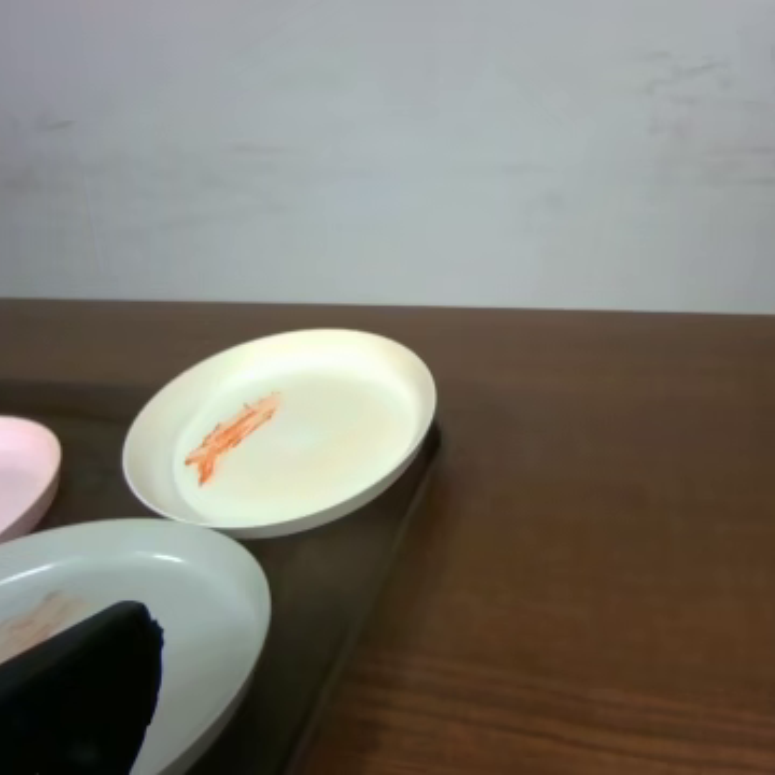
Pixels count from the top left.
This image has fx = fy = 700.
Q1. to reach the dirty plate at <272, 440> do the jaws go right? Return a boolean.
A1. false

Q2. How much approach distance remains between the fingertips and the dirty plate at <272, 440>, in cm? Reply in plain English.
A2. The dirty plate at <272, 440> lies ahead of the gripper tips, along the gripper axis, by 31.3 centimeters.

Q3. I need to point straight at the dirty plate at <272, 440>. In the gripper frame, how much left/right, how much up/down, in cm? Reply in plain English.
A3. Aligning the claw with the dirty plate at <272, 440> in the gripper's own frame takes 13.9 centimeters to the left and 14.3 centimeters down.

